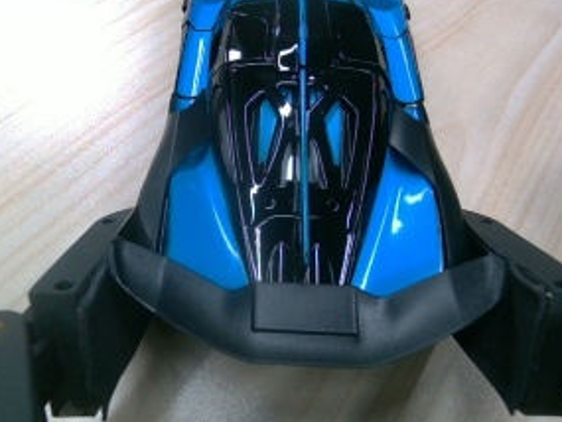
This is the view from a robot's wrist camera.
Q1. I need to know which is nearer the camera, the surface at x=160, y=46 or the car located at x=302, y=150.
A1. the car located at x=302, y=150

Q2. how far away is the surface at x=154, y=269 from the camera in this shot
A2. 0.066 m

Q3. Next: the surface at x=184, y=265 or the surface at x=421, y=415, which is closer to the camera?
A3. the surface at x=184, y=265

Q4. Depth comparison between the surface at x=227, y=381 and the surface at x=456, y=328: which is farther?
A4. the surface at x=227, y=381

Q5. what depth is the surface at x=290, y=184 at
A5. 0.079 m

